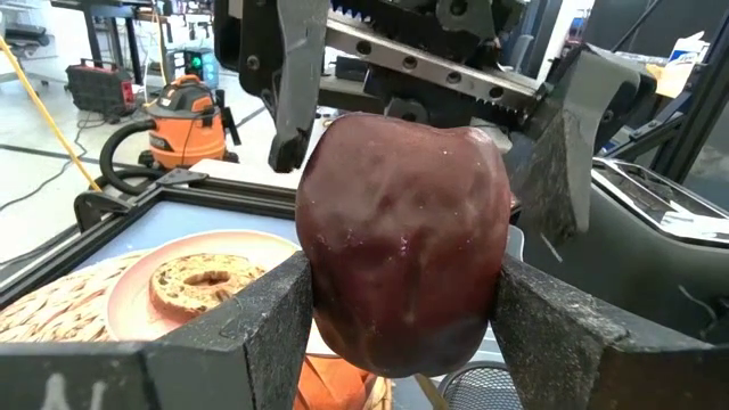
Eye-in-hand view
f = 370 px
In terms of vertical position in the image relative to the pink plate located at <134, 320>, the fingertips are further up.
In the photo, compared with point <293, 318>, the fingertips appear higher.
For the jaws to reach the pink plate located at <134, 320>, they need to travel 22.5 cm to the left, 15.6 cm down and 18.3 cm forward.
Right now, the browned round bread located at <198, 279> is 33.3 cm from the gripper tips.
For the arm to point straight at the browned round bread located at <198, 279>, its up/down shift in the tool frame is 14.4 cm down.
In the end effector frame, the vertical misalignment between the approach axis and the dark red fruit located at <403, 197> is 2.8 cm up.
